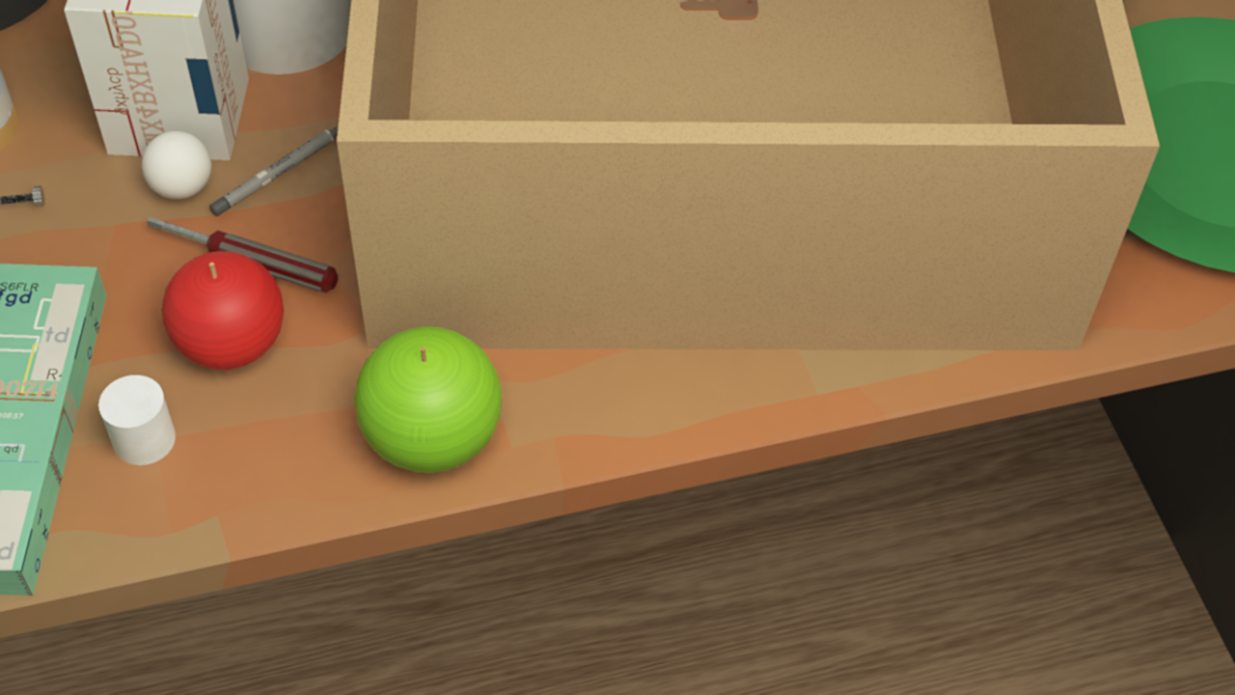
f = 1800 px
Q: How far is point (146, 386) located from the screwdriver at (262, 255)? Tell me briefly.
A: Best guess: 11.7 centimeters.
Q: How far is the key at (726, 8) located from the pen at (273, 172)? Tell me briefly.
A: Best guess: 31.2 centimeters.
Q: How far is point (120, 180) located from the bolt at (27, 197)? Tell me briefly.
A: Best guess: 5.4 centimeters.
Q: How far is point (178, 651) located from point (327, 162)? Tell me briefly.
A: Best guess: 91.0 centimeters.
